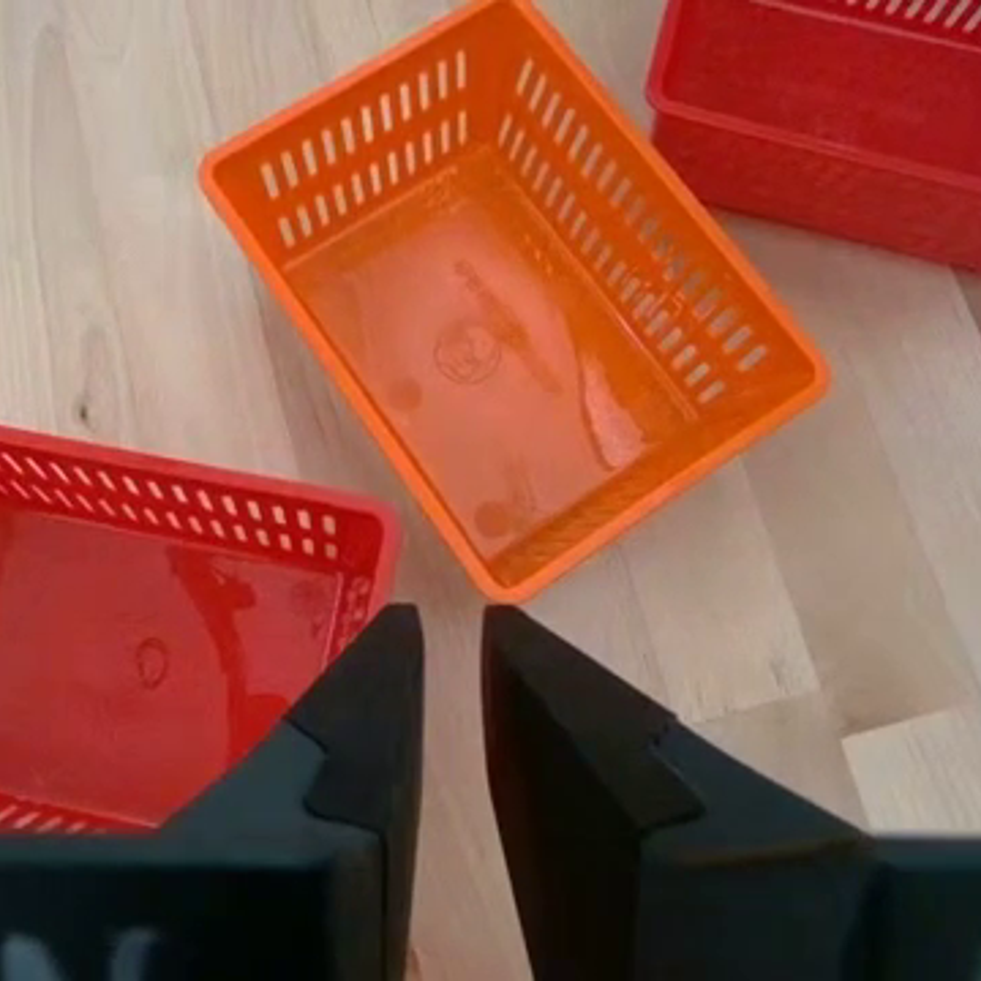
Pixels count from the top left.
Query: With the gripper at the image centre, which of its sides is less likely to bump the red basket seen at (72, 609), left or right?
Result: right
Query: If you faced the camera, which of your ears, left or right, would be farther from the red basket seen at (72, 609)?
Result: left
